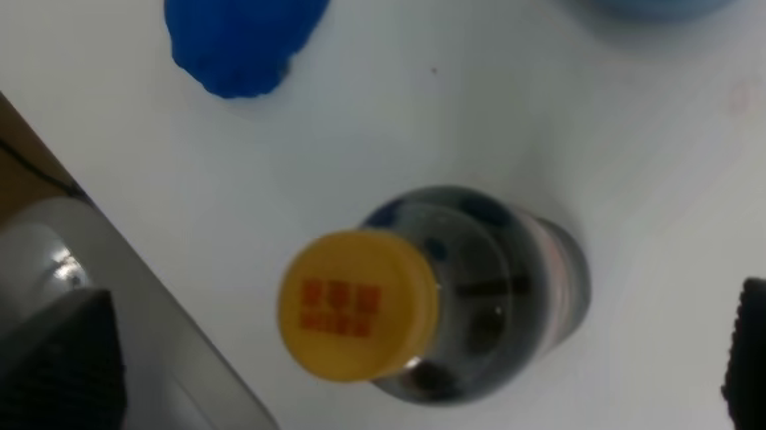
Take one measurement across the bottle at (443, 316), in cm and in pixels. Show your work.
Real span: about 5.7 cm
Edges: (384, 205), (485, 395)
Span in pixels = sqrt((485 - 384)^2 + (395 - 205)^2) = 215 px
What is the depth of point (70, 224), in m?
0.48
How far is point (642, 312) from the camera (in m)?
0.38
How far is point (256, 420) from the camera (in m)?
0.45
